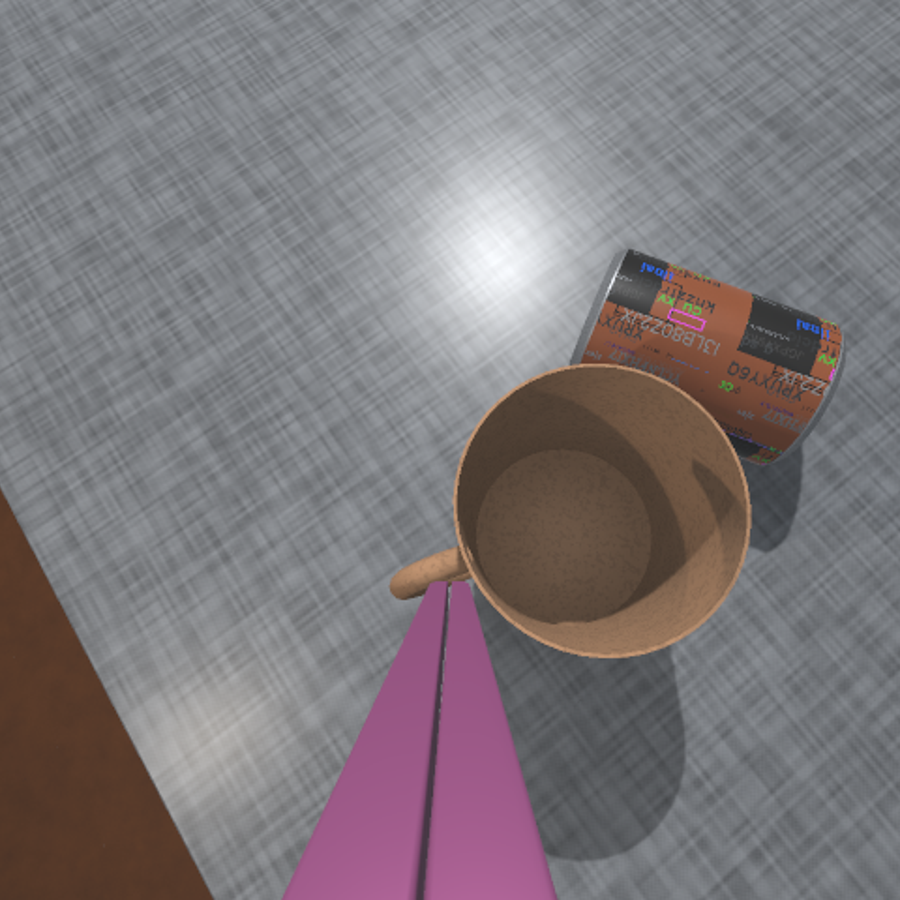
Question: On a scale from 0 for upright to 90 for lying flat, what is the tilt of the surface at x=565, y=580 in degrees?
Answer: 90

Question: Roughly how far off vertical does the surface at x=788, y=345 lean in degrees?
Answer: 89

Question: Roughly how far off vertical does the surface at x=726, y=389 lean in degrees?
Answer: 49

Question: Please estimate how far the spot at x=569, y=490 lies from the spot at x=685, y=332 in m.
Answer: 0.10

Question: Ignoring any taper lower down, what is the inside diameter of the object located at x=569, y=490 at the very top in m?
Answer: 0.09

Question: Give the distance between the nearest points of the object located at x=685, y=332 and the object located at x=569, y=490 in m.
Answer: 0.02

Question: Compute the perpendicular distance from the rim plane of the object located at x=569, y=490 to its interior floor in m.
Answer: 0.11

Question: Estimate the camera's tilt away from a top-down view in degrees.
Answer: 15

